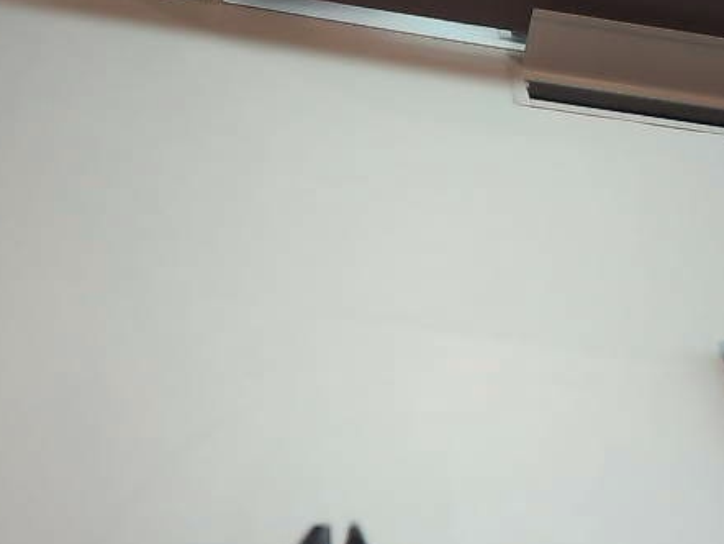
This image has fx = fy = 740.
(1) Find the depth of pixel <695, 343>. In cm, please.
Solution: 37.5 cm
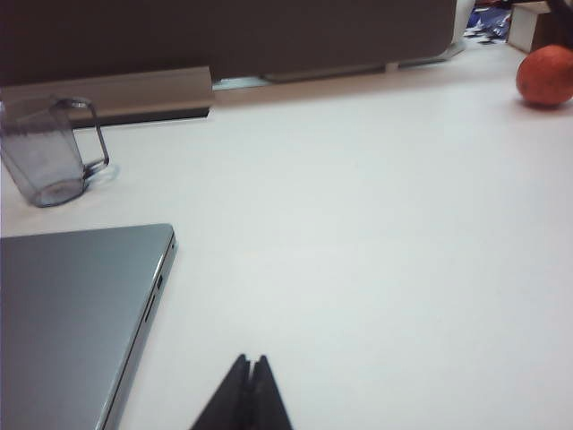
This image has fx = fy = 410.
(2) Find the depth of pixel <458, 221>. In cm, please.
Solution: 35.7 cm
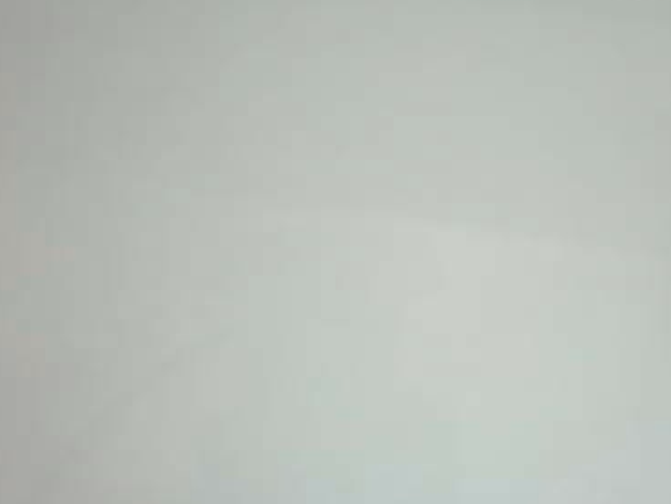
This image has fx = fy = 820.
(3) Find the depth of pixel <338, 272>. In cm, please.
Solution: 31.7 cm
